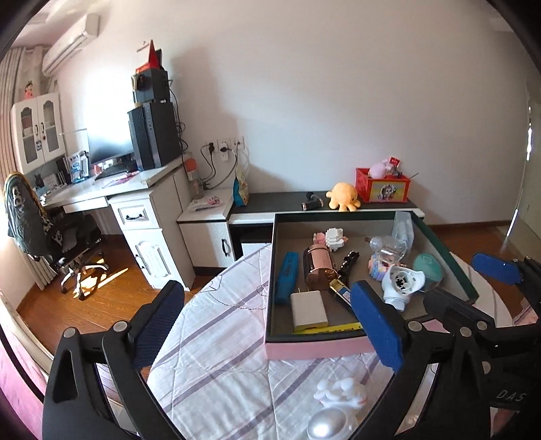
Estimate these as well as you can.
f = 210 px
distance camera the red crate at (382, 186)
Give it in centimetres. Roughly 110.3 centimetres from the viewpoint.
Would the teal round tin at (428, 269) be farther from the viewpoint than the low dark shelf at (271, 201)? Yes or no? No.
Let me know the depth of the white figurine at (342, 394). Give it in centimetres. 12.0 centimetres.
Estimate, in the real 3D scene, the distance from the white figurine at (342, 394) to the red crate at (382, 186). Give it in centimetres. Close to 122.8 centimetres.
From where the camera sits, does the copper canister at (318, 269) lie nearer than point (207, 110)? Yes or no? Yes.
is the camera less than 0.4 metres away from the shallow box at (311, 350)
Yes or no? Yes.
